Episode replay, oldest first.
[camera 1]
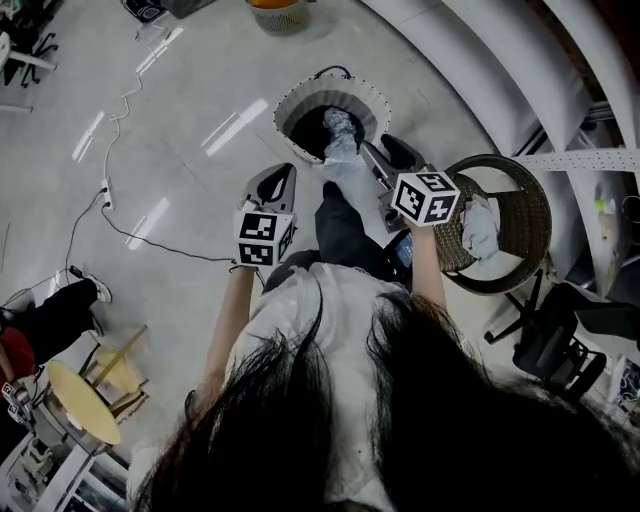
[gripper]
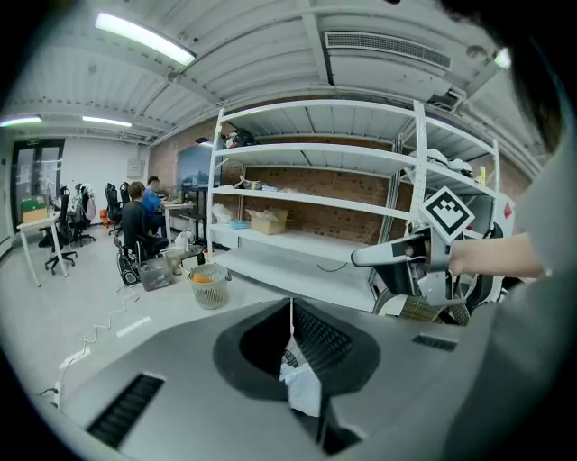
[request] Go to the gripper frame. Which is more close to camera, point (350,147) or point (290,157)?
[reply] That's point (350,147).
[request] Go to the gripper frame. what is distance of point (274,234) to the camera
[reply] Roughly 140 centimeters from the viewpoint.
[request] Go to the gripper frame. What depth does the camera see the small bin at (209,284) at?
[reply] Looks like 92 centimeters.
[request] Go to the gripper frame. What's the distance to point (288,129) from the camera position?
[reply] Approximately 143 centimeters.
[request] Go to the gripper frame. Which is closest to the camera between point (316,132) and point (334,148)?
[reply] Point (334,148) is closest.
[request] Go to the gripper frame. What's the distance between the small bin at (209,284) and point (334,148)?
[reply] Approximately 140 centimeters.
